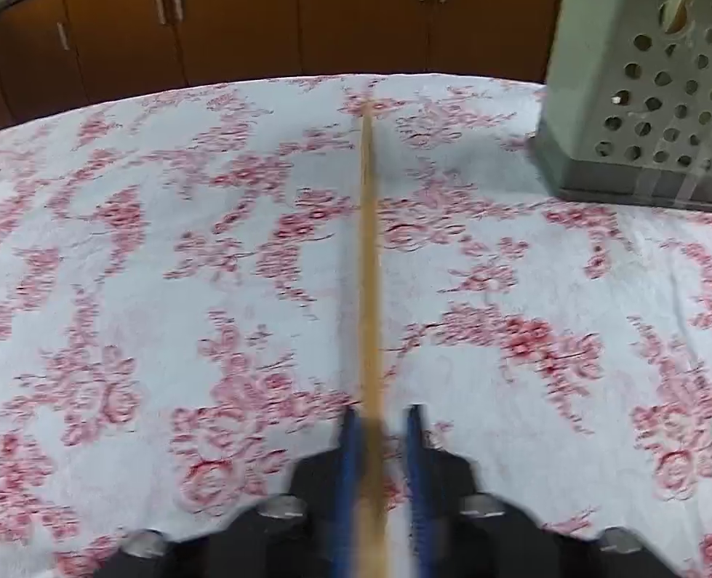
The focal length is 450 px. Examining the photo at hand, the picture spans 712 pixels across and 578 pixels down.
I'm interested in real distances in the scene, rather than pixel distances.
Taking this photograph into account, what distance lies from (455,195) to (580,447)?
12.6cm

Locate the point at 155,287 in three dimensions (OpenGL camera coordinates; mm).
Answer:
(-81, 1, -168)

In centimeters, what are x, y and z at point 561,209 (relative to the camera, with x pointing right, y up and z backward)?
(9.8, 3.9, -19.7)

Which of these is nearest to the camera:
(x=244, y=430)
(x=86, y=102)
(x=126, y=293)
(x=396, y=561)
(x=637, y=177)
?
(x=396, y=561)

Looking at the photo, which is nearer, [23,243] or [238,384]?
[238,384]

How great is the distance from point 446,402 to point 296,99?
21.5cm

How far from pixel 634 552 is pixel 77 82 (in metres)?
1.683

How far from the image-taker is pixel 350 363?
5.67 inches

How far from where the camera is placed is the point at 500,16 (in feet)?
3.588

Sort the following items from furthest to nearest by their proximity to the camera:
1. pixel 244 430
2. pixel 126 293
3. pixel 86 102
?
pixel 86 102
pixel 126 293
pixel 244 430

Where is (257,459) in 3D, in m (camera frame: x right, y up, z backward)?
(-0.029, -0.049, -0.122)

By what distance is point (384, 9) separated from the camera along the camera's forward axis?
109.7 centimetres

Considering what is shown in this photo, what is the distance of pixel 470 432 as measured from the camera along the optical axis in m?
0.126

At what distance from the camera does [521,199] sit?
202mm

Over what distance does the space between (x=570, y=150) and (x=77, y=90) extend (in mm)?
1595

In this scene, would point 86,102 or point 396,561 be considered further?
point 86,102

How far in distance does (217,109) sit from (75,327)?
17.0cm

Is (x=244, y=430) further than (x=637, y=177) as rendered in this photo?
No

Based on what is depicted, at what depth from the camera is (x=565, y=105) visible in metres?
0.184

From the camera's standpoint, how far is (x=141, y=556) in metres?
0.061

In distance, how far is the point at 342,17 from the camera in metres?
1.115

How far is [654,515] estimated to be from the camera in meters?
0.102

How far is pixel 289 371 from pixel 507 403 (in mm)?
70
